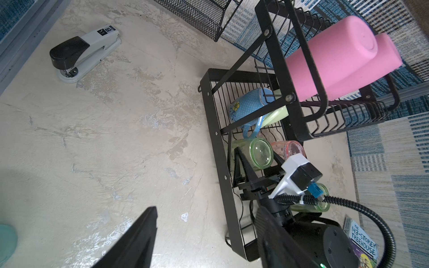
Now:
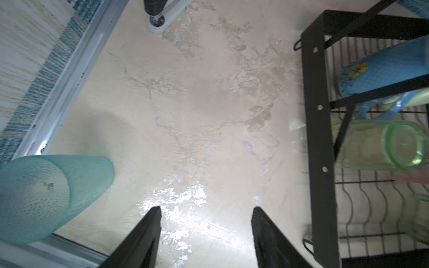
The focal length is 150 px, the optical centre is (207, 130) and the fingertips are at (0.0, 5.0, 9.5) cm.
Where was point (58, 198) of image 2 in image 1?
out of view
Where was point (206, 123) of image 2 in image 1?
[130, 159]
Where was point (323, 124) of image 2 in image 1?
[220, 145]
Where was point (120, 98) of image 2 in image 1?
[25, 151]
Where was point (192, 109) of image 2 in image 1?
[114, 149]
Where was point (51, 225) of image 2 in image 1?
out of view
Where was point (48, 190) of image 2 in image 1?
out of view
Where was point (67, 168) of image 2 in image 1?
out of view
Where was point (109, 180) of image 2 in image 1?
[9, 249]
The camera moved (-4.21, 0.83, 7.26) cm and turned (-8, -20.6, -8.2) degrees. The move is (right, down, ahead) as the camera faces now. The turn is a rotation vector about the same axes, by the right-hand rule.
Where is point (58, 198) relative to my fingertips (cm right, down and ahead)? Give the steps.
Match in image 1: out of view, so can't triangulate
Estimated depth ~ 14.5 cm
Right of the camera ~ -14.4 cm
Down from the camera ~ 6.2 cm
From the fingertips = (right, down, depth) - fingertips = (-14.4, 6.2, 14.5) - (0.0, 5.0, 9.5) = (-14.4, 1.2, 5.0) cm
Between the fingers? no
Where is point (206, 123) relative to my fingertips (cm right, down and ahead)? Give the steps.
Match in image 1: (130, 159)
Lens distortion: small
With the camera's turn undone = (130, 159) rotated by (8, 20.6, 8.2) degrees = (189, 129)
Disparity in x = 189 - 206 = -17 px
Pixels from centre = 189 - 207 = -18 px
Depth = (focal length * move right - pixels from centre * move ahead) / disparity = (150 * (-4.21) - (-18) * 7.26) / (-17) = (-631.5 - (-130.68)) / (-17) = -500.82 / (-17) = 29.5 cm
Right of the camera ~ -0.2 cm
Down from the camera ~ -1.2 cm
From the fingertips = (right, down, depth) - fingertips = (-0.2, -1.2, 29.5) - (0.0, 5.0, 9.5) = (-0.2, -6.2, 20.0) cm
Between the fingers? no
